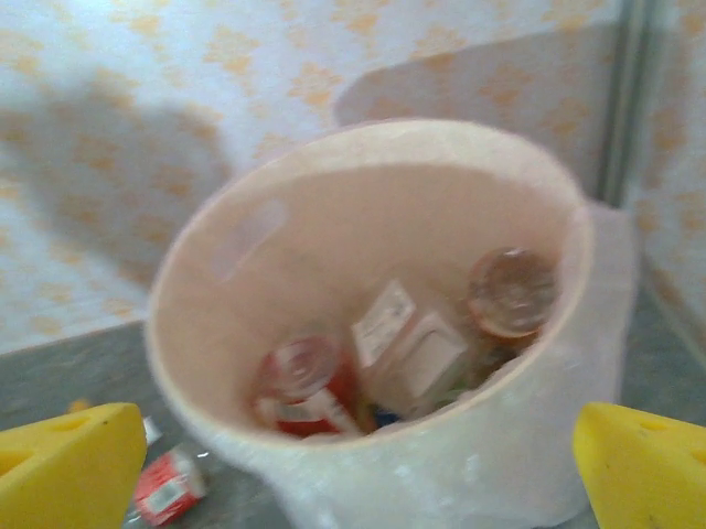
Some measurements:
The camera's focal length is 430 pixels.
The depth at the bin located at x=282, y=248 is 38.4 cm.
With respect to the gripper tips, the lateral displacement of the bin is 6.7 cm left.
